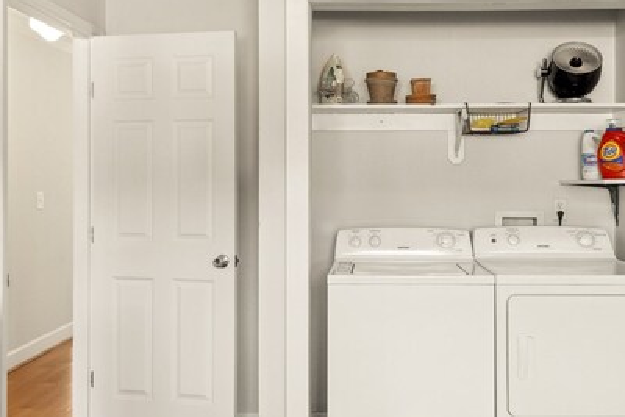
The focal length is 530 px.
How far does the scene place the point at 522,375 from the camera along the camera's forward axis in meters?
1.99

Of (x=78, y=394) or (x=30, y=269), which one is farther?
(x=30, y=269)

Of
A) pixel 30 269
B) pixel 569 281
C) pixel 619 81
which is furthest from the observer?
pixel 30 269

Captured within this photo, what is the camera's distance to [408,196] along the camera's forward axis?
2.69 meters

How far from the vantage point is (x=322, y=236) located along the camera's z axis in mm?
2750

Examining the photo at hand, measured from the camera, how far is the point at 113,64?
2.71 m

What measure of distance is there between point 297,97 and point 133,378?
1.65 m

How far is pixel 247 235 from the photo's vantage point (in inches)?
112

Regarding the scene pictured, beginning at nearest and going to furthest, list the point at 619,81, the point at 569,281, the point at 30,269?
the point at 569,281, the point at 619,81, the point at 30,269

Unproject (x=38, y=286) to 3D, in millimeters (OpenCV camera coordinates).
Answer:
(-2048, 586, 4168)

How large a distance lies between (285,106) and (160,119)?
823 mm

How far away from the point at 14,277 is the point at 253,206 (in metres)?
2.12

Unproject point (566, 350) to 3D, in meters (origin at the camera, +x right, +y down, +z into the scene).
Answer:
(0.98, 0.55, 1.97)

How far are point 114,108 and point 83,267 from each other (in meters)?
0.82

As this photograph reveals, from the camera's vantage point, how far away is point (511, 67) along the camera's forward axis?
2.61 metres

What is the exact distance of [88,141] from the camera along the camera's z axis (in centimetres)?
276

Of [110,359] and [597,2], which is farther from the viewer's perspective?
[110,359]

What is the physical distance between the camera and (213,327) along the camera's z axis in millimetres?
2643

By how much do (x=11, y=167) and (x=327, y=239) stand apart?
252 centimetres

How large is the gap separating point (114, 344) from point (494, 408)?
185cm

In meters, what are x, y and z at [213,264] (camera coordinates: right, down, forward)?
(-0.47, 0.27, 2.62)

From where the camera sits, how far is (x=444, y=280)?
2021mm

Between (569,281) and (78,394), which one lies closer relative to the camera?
(569,281)
